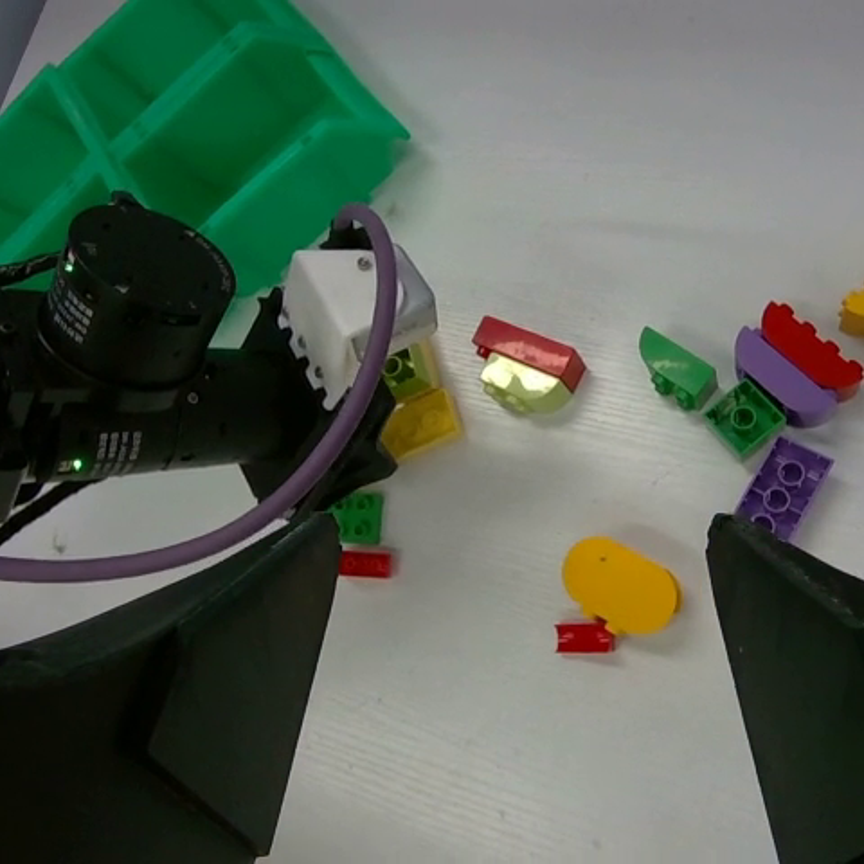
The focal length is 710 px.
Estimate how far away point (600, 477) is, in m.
0.419
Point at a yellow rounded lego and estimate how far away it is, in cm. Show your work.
Location: (620, 585)
Edges: (566, 560), (671, 618)
Apparent span = √((671 − 566)² + (618 − 560)²) = 120 px
Physical span ≈ 6.2 cm
Depth = focal length × physical span ÷ apparent span = 710 × 6.2 ÷ 120 = 36.7 cm
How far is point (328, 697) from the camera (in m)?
0.437
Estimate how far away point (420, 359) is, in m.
0.461
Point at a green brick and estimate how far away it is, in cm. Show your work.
Location: (744, 418)
Edges: (723, 441), (768, 396)
Apparent span = √((768 − 723)² + (441 − 396)²) = 64 px
Physical span ≈ 3.4 cm
Depth = focal length × physical span ÷ apparent span = 710 × 3.4 ÷ 64 = 37.7 cm
